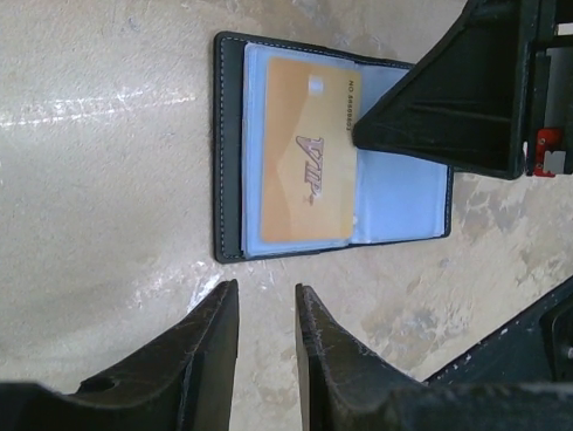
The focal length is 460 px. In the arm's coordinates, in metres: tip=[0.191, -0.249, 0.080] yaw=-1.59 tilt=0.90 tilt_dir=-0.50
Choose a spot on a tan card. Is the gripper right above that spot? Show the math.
Tan card: at (312, 104)
Where the gripper would land: (193, 261)
Gap right in the picture ≈ 0.056 m
Gap up in the picture ≈ 0.073 m
Picture right, in the arm's axes = (cos(yaw), sin(yaw)) = (cos(-1.59), sin(-1.59)) = (-0.019, -1.000)
Picture up, in the arm's axes = (-sin(yaw), cos(yaw)) = (1.000, -0.019)
Move = gap right × picture right + gap up × picture up = 0.056 × (-0.019, -1.000) + 0.073 × (1.000, -0.019) = (0.072, -0.057) m
Target = tip + move = (0.191, -0.249) + (0.072, -0.057) = (0.263, -0.306) m
Distance to move = √(0.072² + (-0.057)²) = 0.092 m
Lined up (within 0.02 m)? 0.092 ≥ 0.02, so no
